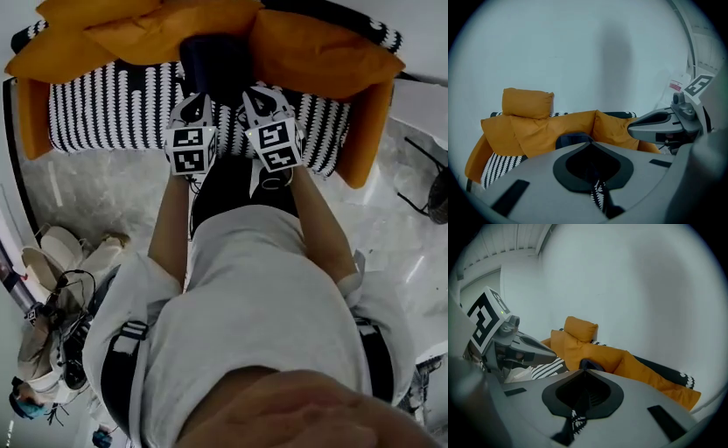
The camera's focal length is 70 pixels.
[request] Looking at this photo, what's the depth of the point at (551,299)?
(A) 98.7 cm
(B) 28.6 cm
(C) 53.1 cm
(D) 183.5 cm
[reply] A
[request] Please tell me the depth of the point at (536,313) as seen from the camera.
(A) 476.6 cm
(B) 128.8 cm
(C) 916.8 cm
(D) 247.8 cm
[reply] B
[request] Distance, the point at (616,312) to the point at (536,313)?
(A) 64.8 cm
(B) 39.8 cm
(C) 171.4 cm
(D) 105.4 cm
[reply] C
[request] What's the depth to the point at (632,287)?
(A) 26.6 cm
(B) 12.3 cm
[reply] A
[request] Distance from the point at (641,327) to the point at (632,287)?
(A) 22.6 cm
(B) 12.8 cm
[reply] A
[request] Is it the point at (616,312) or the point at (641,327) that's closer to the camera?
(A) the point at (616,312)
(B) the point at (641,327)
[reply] B
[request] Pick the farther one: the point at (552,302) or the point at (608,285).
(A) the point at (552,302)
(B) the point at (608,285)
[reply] A
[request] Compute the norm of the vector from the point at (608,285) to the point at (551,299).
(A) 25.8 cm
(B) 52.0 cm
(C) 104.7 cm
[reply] C
